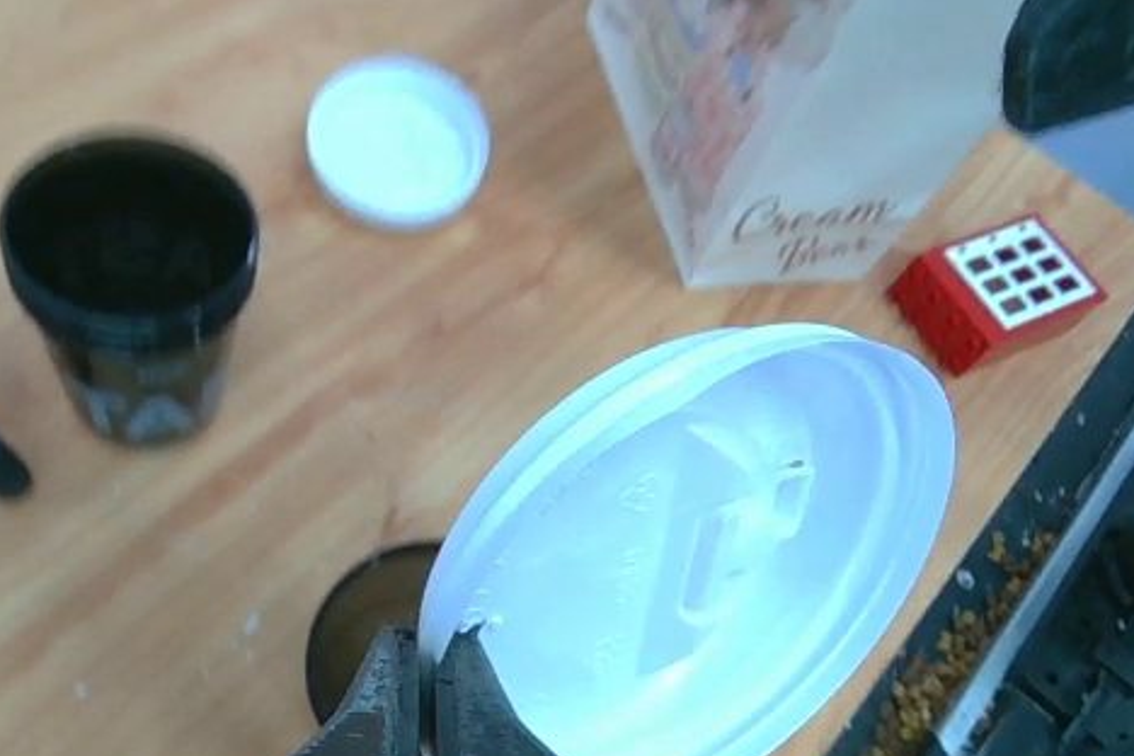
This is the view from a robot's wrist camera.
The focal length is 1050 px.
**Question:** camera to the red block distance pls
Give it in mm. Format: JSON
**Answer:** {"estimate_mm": 553}

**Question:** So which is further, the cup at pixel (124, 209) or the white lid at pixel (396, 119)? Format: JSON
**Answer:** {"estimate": "white lid"}

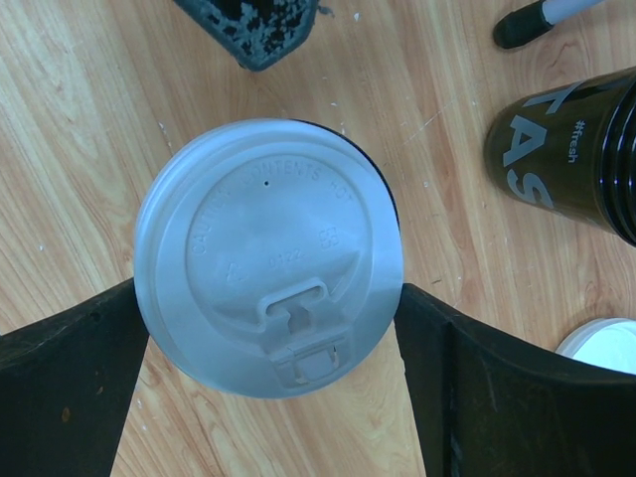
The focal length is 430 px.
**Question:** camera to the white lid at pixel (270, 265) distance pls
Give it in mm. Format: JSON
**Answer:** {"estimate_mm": 127}

